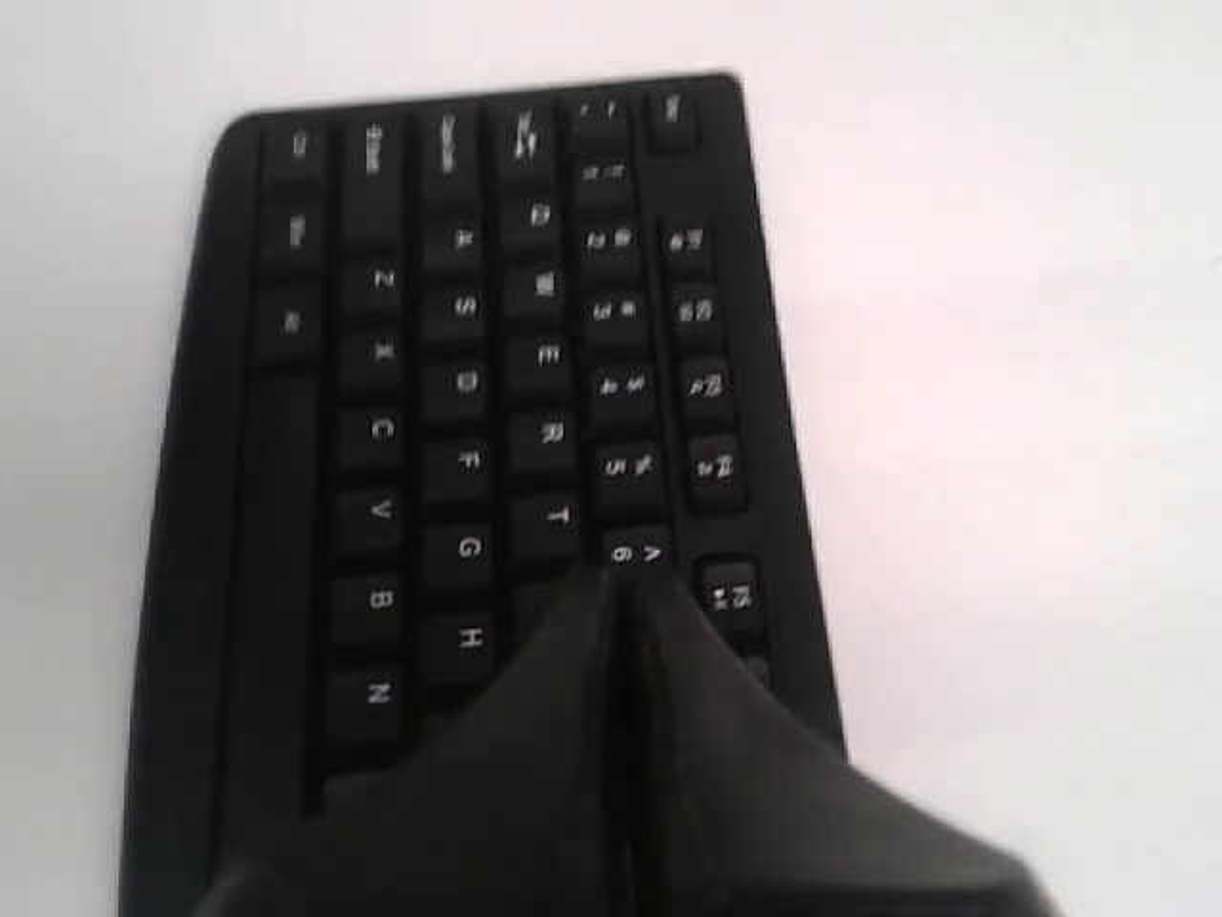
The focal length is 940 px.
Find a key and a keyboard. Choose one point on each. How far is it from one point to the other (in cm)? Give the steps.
Key: pixel (715, 469), depth: about 20.4 cm
Keyboard: pixel (478, 363), depth: about 21.5 cm
Difference in the image plane: about 5.8 cm
Depth difference = 21.5 - 20.4 = 1.1 cm
Distance = sqrt(difference in the image plane^2 + depth difference^2) = sqrt(5.8^2 + 1.1^2) = 5.9 cm
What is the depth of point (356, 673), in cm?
19.1
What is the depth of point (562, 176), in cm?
23.5
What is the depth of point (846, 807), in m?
0.064
